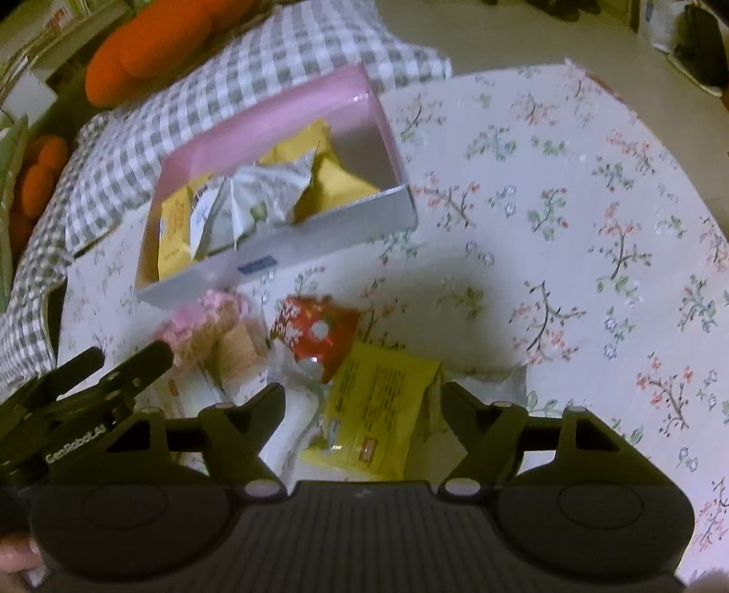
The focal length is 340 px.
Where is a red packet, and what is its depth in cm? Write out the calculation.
Position in the image: (320, 330)
Edge pixels: (277, 316), (349, 350)
Apparent span = sqrt((349 - 277)^2 + (350 - 316)^2) = 80 px
Physical span ≈ 4.9 cm
Depth = focal length * physical span / apparent span = 340 * 4.9 / 80 = 20.8 cm
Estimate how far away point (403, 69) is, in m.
0.301
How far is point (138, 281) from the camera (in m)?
0.259
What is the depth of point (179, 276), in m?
0.242
